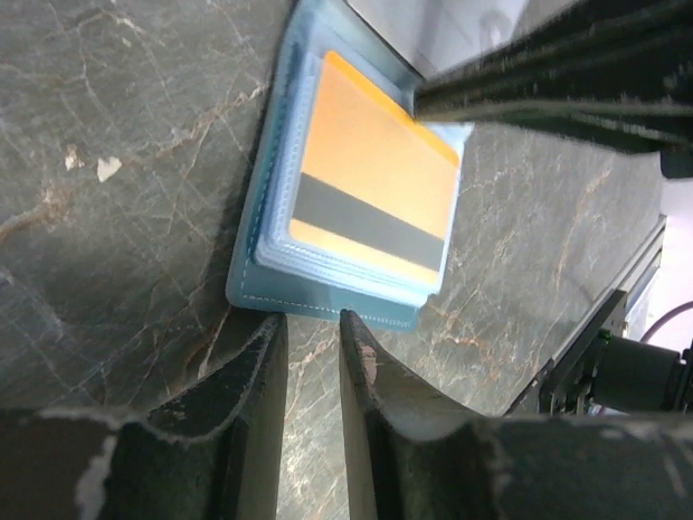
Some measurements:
[request] Which one is more distant from the lens: point column 445, row 79 or point column 310, row 41?
(A) point column 310, row 41
(B) point column 445, row 79
[reply] B
[request] How far does point column 343, row 494 lie from the point of view of this shot?
(A) 371 millimetres
(B) 197 millimetres
[reply] B
[request] depth from camera for point column 577, row 177
(A) 344 millimetres
(B) 707 millimetres
[reply] A
[request] Find the depth of point column 350, row 296.
(A) 164 millimetres
(B) 230 millimetres
(C) 116 millimetres
(D) 83 millimetres
[reply] A
[request] Can you tell how far point column 195, row 201 is from the camera?
(A) 58 millimetres
(B) 27 millimetres
(C) 13 millimetres
(D) 122 millimetres
[reply] D
